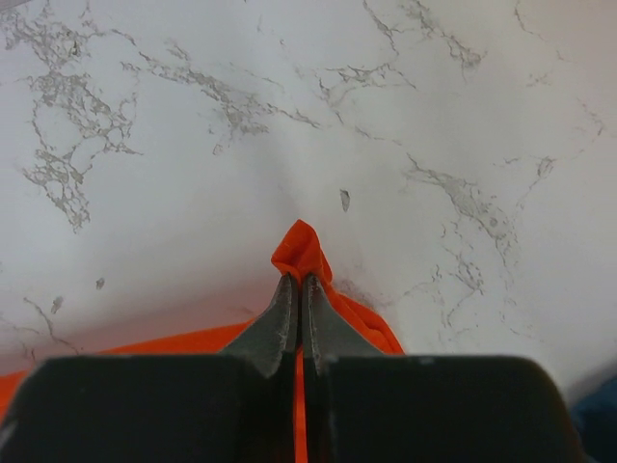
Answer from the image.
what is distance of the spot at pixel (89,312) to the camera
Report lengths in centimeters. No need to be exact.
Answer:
20 centimeters, roughly.
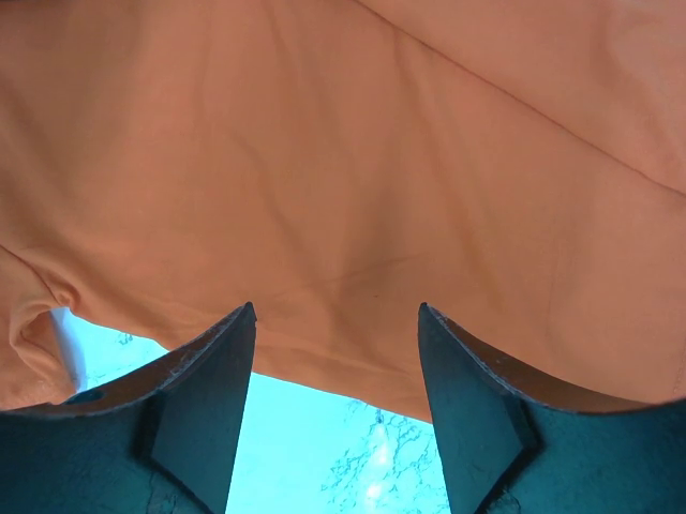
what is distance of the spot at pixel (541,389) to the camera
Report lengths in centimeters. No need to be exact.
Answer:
8 centimeters, roughly.
